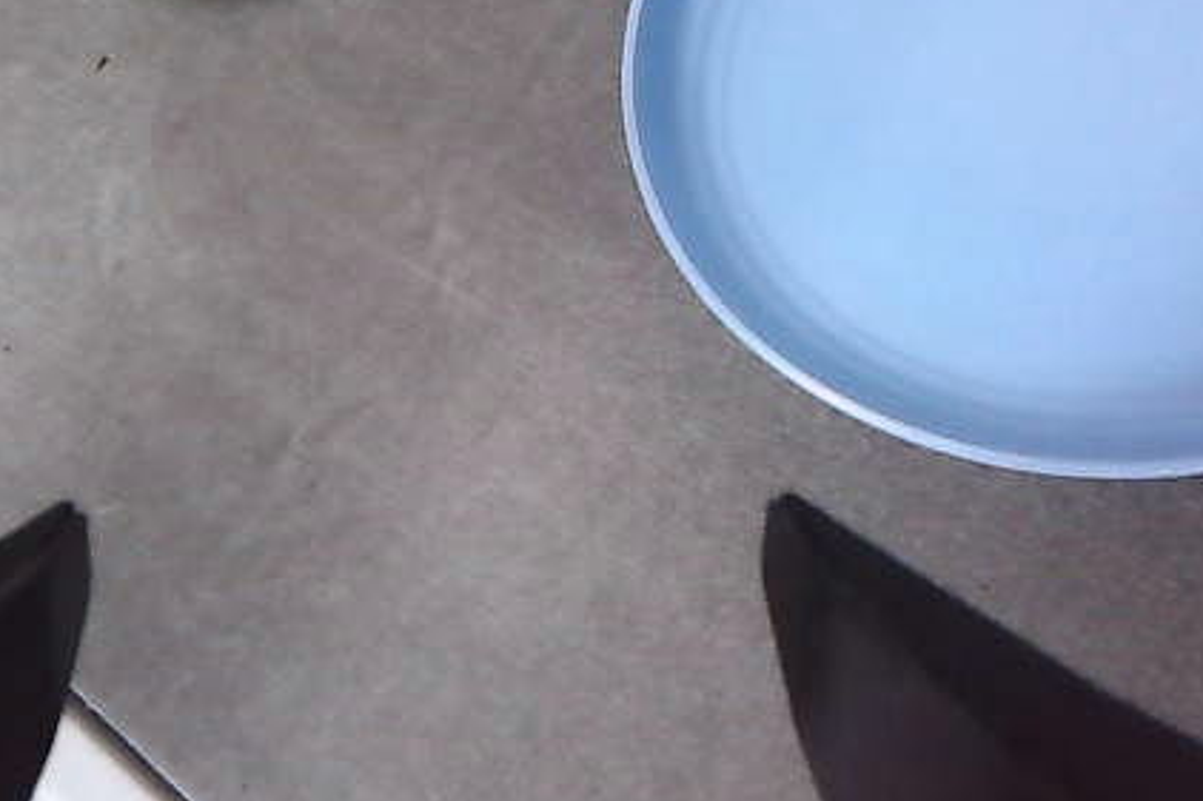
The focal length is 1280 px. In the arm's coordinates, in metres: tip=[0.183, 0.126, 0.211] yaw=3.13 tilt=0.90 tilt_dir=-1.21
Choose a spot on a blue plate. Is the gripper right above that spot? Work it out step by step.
Blue plate: pixel (967, 49)
Spot straight below the gripper: (788, 719)
Gap right in the image ≈ 0.061 m
Gap up in the image ≈ 0.151 m
Image right, in the arm's axes = (cos(yaw), sin(yaw)) = (cos(3.13), sin(3.13)) = (-1.000, 0.012)
Image up, in the arm's axes = (-sin(yaw), cos(yaw)) = (-0.012, -1.000)
Move = gap right · image right + gap up · image up = 0.061 · (-1.000, 0.012) + 0.151 · (-0.012, -1.000) = (-0.063, -0.150) m
Target = tip + move = (0.183, 0.126) + (-0.063, -0.150) = (0.120, -0.024) m
Length of the move = √((-0.063)² + (-0.150)²) = 0.163 m
Lined up (within 0.02 m)? 0.163 ≥ 0.02, so no
